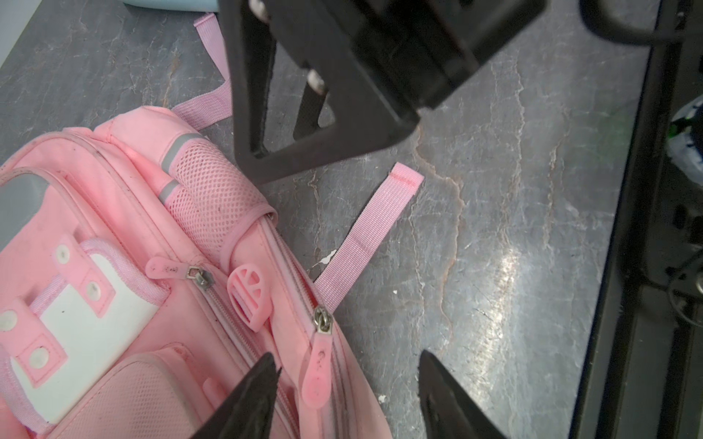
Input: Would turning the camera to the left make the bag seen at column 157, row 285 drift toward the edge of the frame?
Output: no
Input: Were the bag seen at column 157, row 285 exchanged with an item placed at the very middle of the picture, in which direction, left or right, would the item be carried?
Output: left
